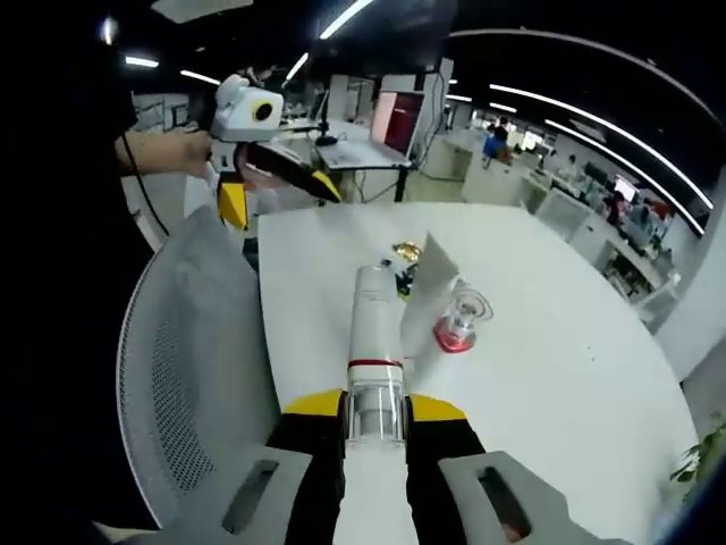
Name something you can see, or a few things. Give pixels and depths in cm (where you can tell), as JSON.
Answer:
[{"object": "table", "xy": [545, 341], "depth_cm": 39.5}, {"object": "white bottle", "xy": [372, 341], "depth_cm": 12.1}, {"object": "mesh chair", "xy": [193, 375]}]

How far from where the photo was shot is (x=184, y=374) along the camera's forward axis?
0.18 m

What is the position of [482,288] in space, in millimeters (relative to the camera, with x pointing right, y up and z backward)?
(226, -11, -485)

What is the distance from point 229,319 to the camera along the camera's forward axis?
0.31 metres

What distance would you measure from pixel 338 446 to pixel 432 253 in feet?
0.64

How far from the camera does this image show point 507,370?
1.106 ft

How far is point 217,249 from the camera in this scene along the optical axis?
1.030 ft

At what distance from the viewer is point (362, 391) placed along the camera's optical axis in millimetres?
102

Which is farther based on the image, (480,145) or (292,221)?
(480,145)

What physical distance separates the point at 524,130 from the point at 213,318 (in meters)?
6.11

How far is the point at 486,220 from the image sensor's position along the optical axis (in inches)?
30.95

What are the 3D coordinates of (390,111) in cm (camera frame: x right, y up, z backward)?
(4.5, 62.0, -70.0)

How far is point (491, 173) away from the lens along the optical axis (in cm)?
244.3

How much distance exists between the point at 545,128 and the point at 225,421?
6350 millimetres

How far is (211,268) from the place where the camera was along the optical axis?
294 mm

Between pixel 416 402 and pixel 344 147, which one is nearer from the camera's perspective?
pixel 416 402

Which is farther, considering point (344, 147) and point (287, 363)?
point (344, 147)

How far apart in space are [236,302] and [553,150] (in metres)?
6.17
